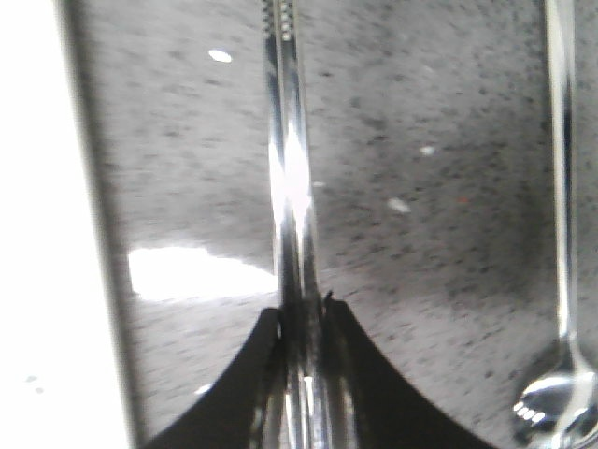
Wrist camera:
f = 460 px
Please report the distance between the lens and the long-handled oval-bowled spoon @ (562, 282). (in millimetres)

The long-handled oval-bowled spoon @ (562, 282) sits about 169 mm away.

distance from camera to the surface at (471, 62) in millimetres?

About 158 mm from the camera.

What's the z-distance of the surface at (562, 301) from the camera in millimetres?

Maybe 170 mm.

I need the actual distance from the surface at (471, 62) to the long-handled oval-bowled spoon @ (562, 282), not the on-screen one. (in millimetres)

Estimated: 86 mm.

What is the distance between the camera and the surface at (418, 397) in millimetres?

About 73 mm from the camera.

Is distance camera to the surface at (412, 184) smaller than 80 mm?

No.

